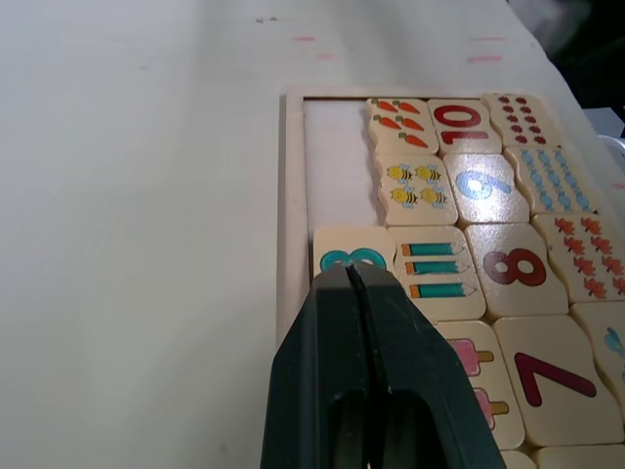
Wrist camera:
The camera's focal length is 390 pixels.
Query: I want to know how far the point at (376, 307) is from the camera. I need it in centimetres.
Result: approx. 7.2 cm
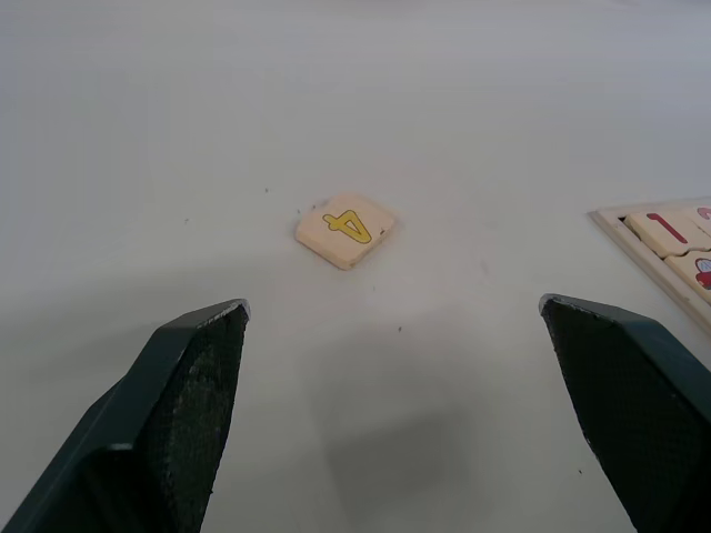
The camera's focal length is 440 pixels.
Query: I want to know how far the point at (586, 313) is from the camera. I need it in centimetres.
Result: approx. 8.3 cm
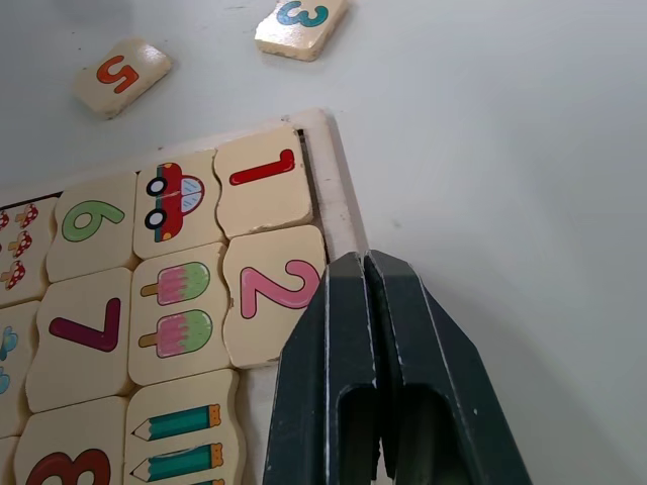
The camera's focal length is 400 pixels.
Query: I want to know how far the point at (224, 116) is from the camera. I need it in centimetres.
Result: approx. 13.9 cm
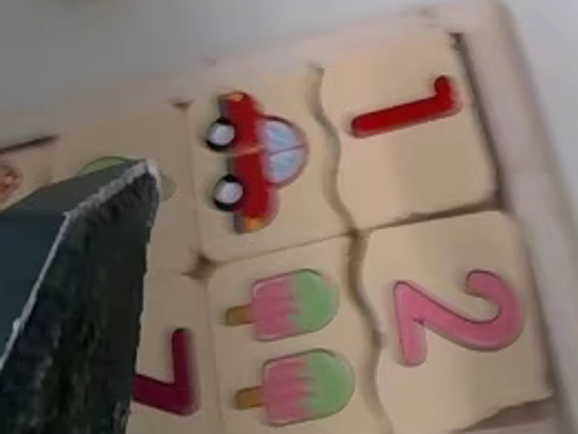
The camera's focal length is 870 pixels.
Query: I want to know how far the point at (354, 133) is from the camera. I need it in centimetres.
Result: approx. 15.7 cm
